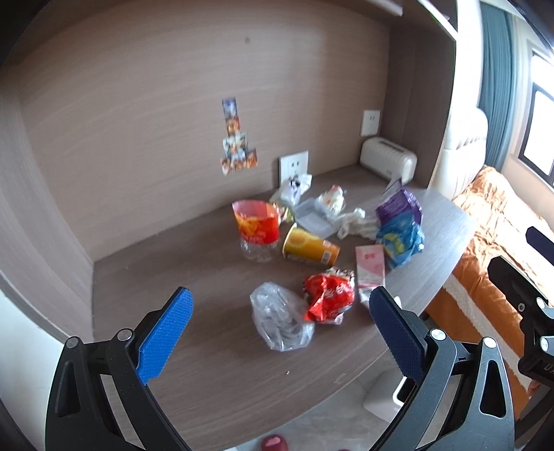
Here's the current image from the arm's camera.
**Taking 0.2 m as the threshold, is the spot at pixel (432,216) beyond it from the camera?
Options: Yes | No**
Yes

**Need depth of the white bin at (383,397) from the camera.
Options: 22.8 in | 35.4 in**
22.8 in

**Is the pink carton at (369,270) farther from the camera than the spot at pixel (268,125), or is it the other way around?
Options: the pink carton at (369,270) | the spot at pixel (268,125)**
the spot at pixel (268,125)

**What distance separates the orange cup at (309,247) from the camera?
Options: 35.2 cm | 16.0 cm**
35.2 cm

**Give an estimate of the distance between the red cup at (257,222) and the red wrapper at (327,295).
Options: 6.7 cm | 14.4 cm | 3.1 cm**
14.4 cm

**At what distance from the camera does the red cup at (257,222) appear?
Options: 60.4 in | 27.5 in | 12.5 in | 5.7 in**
12.5 in

